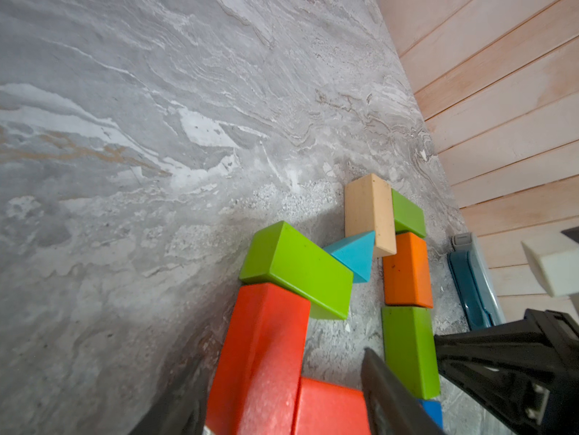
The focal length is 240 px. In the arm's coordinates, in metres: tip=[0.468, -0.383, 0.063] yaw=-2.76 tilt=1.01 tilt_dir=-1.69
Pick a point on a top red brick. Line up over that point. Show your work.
Top red brick: at (262, 358)
Spot straight below the gripper: (272, 358)
Offset right in the picture ≈ -0.004 m
Offset up in the picture ≈ 0.001 m
Picture right, in the arm's axes = (cos(yaw), sin(yaw)) = (cos(-2.76), sin(-2.76)) = (-0.928, -0.372)
Picture up, in the arm's axes = (-sin(yaw), cos(yaw)) = (0.372, -0.928)
Move = offset right × picture right + offset up × picture up = -0.004 × (-0.928, -0.372) + 0.001 × (0.372, -0.928) = (0.004, 0.001) m
Target = tip + move = (0.468, -0.383) + (0.004, 0.001) = (0.472, -0.382) m
Length of the move = √(0.004² + 0.001²) = 0.004 m
Lined up already (within 0.02 m)? 0.004 < 0.02, so yes
